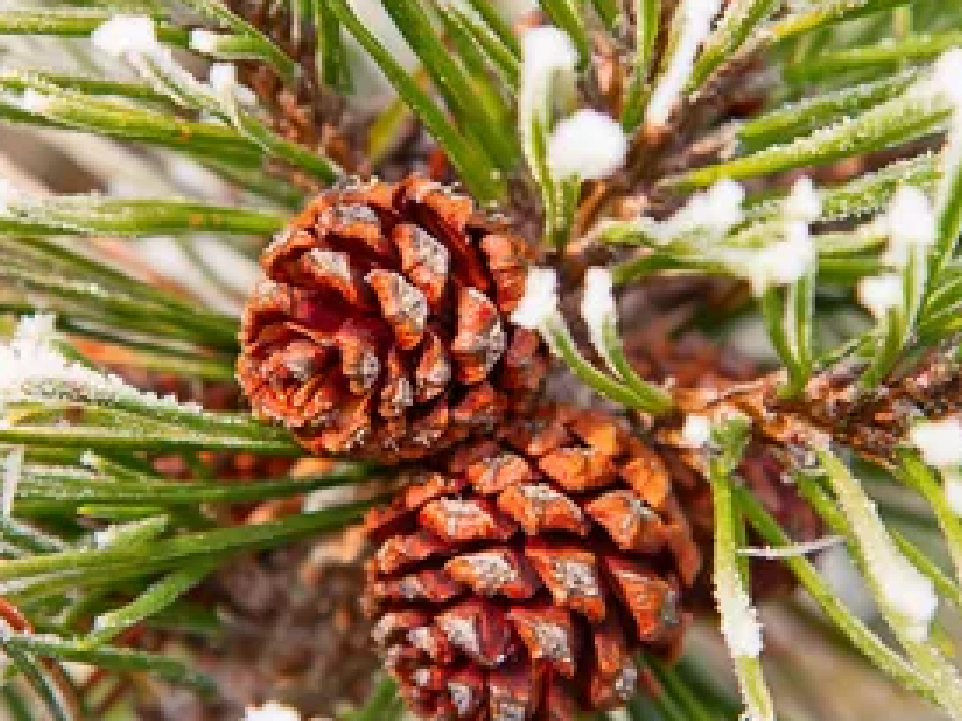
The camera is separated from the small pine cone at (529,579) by 0.263 m.
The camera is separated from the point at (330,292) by 0.261 m.
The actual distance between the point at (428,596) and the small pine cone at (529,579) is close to 0.010 m.
